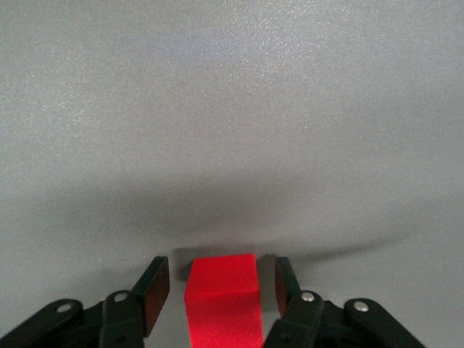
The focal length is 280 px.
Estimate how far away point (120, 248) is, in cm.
15.9
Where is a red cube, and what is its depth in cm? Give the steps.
Location: (222, 299)
Opposite edges: (185, 306), (260, 300)
Size in the image = √((260 − 185)² + (306 − 300)²) = 75 px
Real size ≈ 3.4 cm
Distance = focal length × real size / size in the image = 280 × 3.4 / 75 = 12.7 cm
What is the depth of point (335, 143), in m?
0.150
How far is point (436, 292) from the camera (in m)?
0.168
